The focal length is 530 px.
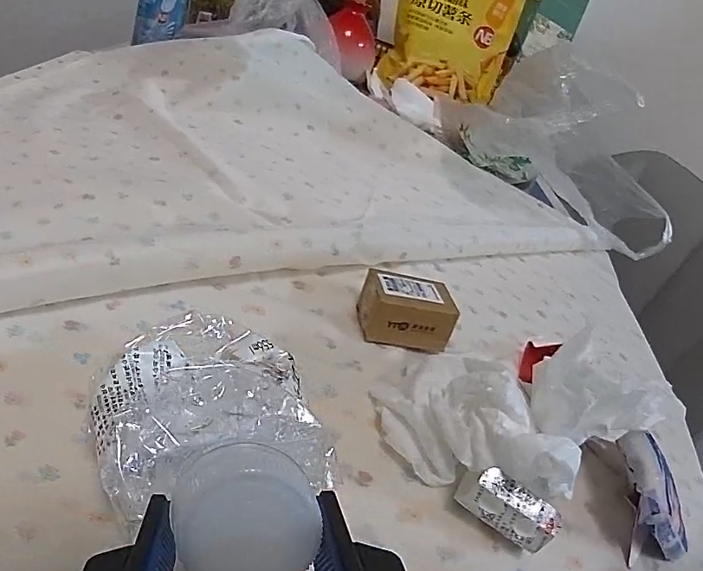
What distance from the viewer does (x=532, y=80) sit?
51.5 cm

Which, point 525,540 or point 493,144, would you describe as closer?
point 525,540

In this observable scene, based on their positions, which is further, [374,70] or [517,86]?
[374,70]

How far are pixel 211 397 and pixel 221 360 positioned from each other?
1.8cm

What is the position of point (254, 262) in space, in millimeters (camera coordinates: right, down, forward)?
(-49, -12, 271)

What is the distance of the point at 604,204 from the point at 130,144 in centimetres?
52.9

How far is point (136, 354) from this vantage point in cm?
17.2

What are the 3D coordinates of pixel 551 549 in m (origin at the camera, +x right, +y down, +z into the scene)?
(0.096, 0.113, 0.208)

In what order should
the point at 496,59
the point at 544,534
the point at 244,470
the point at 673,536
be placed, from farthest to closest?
1. the point at 496,59
2. the point at 673,536
3. the point at 544,534
4. the point at 244,470

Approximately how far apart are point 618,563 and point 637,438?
0.063 metres

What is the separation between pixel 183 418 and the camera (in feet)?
0.493

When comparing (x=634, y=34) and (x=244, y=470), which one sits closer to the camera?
(x=244, y=470)

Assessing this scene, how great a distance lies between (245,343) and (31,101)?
37.4 cm

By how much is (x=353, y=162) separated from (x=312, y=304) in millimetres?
247

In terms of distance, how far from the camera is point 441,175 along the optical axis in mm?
558

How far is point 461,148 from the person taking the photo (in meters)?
0.602

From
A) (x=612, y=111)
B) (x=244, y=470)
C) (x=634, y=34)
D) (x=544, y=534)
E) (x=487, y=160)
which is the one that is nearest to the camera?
(x=244, y=470)

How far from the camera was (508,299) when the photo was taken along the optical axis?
0.385m

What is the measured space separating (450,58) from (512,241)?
453 millimetres

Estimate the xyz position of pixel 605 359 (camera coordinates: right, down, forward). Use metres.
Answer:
(0.201, 0.048, 0.381)

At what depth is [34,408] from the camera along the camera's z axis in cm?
16.7

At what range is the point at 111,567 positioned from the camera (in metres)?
0.077

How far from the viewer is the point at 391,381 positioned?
25.7cm
